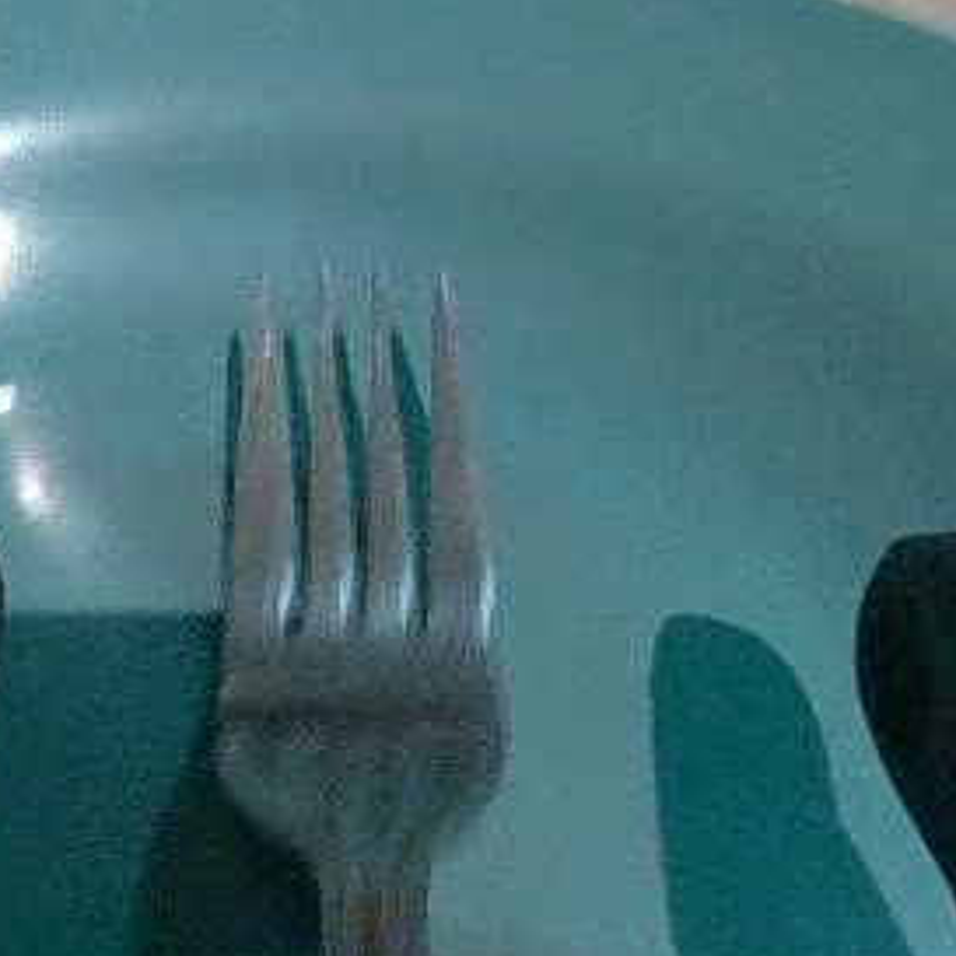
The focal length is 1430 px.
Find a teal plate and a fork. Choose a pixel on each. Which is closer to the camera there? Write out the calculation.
Teal plate: pixel (817, 197), depth ~ 14.2 cm
Fork: pixel (355, 649), depth ~ 12.2 cm
Depths: 12.2 < 14.2
Closer to the camera: fork
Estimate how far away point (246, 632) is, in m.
0.12
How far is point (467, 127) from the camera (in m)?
0.15
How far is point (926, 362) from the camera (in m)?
0.13
